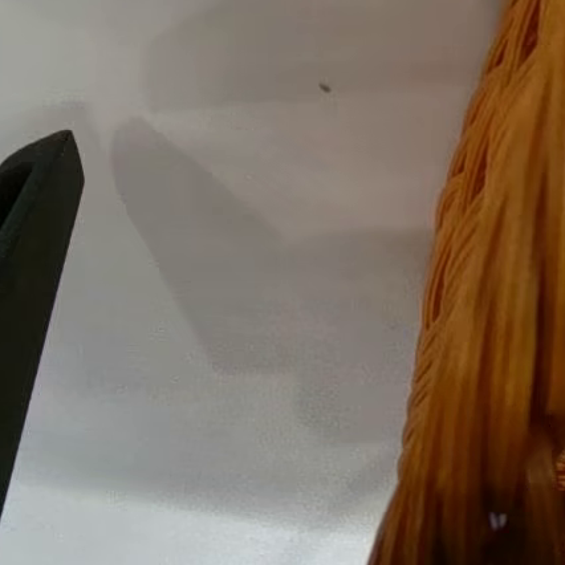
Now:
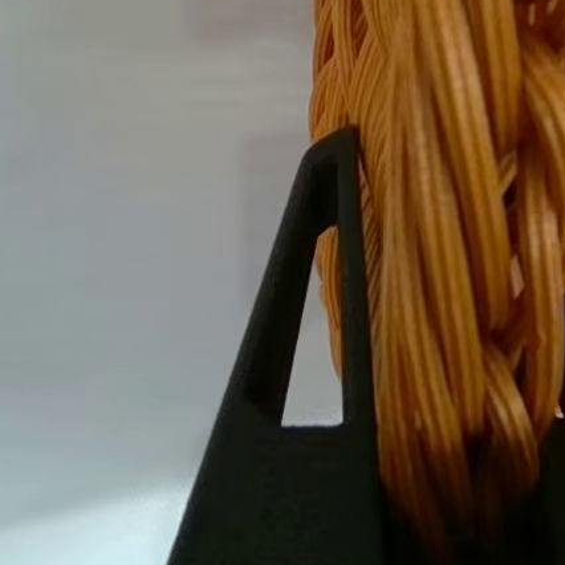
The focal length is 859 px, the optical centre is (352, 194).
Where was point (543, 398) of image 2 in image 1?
on the gripper
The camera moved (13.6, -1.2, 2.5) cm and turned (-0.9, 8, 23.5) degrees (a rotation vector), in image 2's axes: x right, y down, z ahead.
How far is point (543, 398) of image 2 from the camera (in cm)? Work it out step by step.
Same point in image 1: it moves with the camera, so can't triangulate
Depth by eye ≈ 7.5 cm
